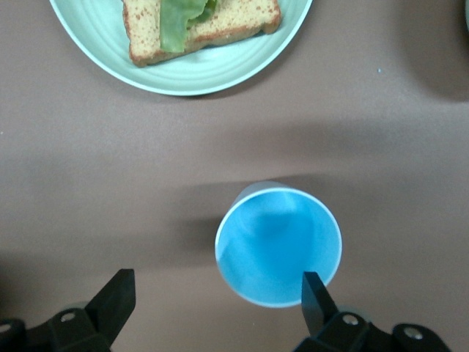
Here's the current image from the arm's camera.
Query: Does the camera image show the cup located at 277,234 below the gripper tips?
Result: no
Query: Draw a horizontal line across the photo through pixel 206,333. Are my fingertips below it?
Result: no
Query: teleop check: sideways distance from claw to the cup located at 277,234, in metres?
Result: right: 0.046 m
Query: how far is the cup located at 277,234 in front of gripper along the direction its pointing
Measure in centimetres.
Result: 8.9 cm
